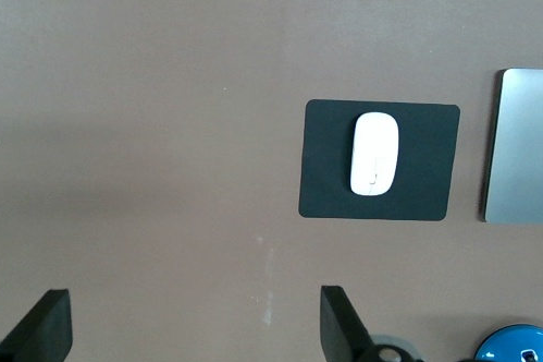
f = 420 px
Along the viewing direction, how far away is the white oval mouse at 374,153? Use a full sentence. The distance from the camera to the white oval mouse at 374,153 comes out to 552 mm.
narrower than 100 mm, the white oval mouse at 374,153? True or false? true
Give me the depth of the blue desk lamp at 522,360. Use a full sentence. From where the picture was taken, the blue desk lamp at 522,360 is about 599 mm away.
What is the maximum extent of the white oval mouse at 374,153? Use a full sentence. Measured end to end, the white oval mouse at 374,153 is approximately 110 mm.
